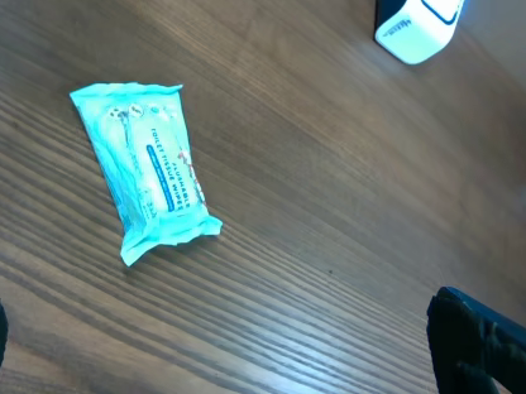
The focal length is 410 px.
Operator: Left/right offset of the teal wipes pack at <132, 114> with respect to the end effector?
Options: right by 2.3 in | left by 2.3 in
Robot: left by 2.3 in
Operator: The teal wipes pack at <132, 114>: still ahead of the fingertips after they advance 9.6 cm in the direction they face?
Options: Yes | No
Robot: Yes
